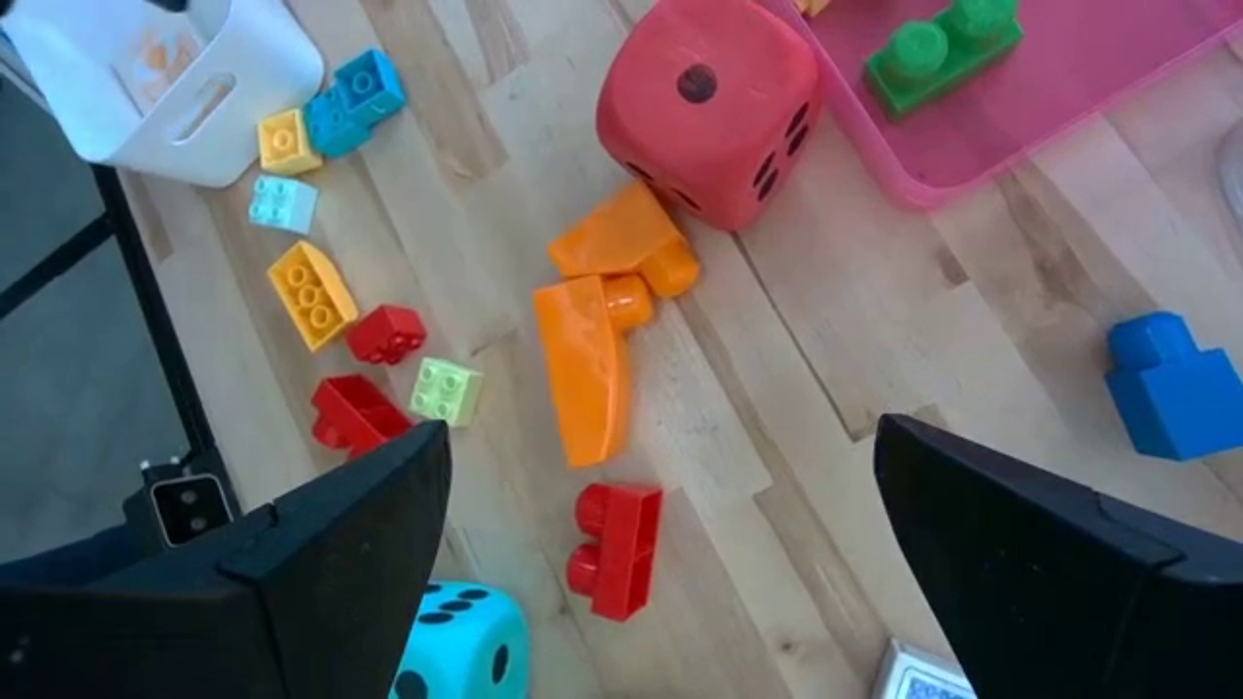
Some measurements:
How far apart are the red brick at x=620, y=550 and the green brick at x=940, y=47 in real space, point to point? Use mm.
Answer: Straight line: 276 millimetres.
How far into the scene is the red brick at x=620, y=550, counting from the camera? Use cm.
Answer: 31.1 centimetres or so.
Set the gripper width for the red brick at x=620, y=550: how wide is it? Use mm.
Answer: Somewhere near 40 millimetres.
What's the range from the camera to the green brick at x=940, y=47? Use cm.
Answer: The green brick at x=940, y=47 sits about 27.9 centimetres away.
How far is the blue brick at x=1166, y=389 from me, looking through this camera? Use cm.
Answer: Roughly 25.3 centimetres.
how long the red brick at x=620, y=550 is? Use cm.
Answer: I'd put the red brick at x=620, y=550 at 6.7 centimetres.
